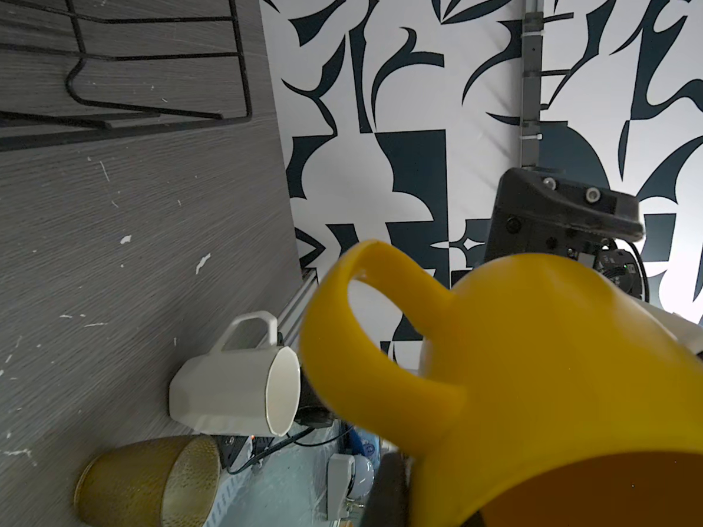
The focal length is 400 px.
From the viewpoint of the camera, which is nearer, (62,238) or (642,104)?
(62,238)

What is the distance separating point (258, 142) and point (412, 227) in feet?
1.059

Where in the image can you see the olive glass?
(145,487)

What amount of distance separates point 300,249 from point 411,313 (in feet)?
2.435

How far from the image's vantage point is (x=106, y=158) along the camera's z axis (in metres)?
0.372

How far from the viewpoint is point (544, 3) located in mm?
594

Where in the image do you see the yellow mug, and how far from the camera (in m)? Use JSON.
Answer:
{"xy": [603, 401], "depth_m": 0.056}

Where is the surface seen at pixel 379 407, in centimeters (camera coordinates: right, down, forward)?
(0.6, 2.4, 7.3)

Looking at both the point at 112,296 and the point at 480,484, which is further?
the point at 112,296

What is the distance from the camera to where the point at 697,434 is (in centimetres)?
4.9

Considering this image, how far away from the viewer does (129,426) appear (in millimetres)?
395

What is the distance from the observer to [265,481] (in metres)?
0.632

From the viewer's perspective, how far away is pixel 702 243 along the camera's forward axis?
0.663 metres

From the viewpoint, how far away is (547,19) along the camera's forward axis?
1.988 feet

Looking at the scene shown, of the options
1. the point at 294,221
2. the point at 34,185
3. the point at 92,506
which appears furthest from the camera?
the point at 294,221

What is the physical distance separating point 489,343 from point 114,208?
381mm

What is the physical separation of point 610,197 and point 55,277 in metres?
0.373

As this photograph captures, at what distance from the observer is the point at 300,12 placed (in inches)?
27.58

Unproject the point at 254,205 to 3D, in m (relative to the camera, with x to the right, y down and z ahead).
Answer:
(-0.138, -0.082, 0.623)
